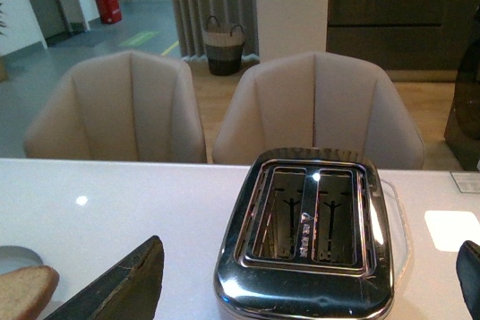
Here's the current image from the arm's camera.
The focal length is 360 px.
**Question:** How far ahead of your fingertips is the toaster at (307, 248), counting only the way the gripper faces, in centimeters?
**Answer:** Estimated 16.5 cm.

**Question:** What's the along-axis gap between the gripper tips and the bread at (21, 292), in centimeters?
**Answer:** About 20.1 cm along the axis.

**Question:** Looking at the image, is the bread at (21, 292) situated on the gripper's left or right?
**Answer:** Hmm, left.

**Question:** How much up or down, in gripper terms, separates the jaws' aim from the bread at (21, 292), in centimeters?
**Answer:** I'd say 25.1 cm down.

